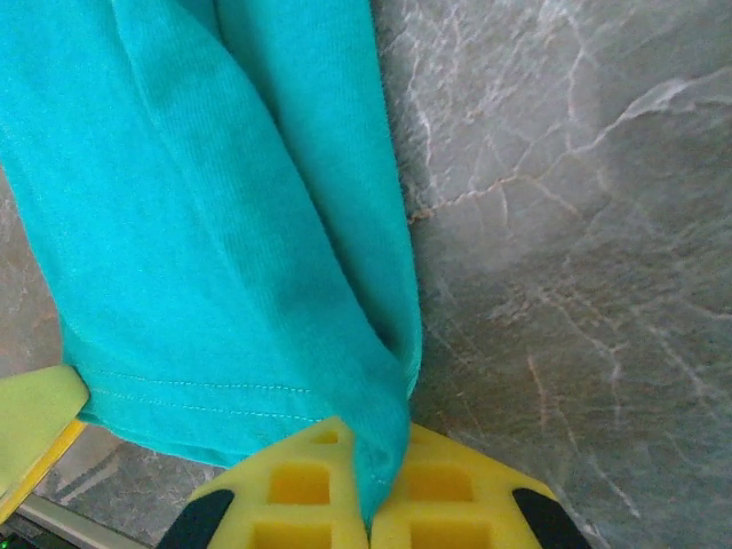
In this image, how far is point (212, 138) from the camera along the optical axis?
79 mm

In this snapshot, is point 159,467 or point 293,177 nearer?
point 293,177

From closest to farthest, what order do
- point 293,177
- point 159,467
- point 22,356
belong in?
1. point 293,177
2. point 159,467
3. point 22,356

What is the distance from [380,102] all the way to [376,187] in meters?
0.014

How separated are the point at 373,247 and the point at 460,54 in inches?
1.33

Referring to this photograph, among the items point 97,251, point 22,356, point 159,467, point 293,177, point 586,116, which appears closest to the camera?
point 586,116

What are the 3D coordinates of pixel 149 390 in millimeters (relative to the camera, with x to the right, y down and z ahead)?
(-69, 37, 138)

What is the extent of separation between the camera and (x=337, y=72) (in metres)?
0.074

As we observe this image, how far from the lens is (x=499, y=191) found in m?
0.070

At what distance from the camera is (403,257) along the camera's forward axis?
0.259 ft

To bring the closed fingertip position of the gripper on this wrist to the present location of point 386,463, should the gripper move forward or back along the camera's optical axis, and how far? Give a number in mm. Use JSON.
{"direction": "back", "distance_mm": 24}

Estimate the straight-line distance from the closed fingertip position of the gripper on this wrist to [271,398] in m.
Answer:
0.029

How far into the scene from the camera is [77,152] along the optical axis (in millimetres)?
122

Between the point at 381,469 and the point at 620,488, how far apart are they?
4.0 cm

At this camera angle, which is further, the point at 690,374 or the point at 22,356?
the point at 22,356

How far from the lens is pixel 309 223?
8.0cm

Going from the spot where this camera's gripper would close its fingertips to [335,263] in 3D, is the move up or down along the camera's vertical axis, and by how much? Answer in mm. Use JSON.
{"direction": "up", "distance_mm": 36}

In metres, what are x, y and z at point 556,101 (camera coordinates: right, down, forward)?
(0.026, -0.024, 0.062)

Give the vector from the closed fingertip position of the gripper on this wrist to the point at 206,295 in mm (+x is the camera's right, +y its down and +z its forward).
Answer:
(-41, -29, 17)

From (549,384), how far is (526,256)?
0.022 metres

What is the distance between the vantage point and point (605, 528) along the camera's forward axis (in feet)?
0.252

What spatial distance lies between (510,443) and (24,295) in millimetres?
210

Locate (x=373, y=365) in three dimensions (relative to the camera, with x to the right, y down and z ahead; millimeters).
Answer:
(0, 16, 76)

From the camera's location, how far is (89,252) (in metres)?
0.134

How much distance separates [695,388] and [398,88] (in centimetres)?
6.4

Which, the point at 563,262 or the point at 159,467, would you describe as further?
the point at 159,467

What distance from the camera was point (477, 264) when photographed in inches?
2.97
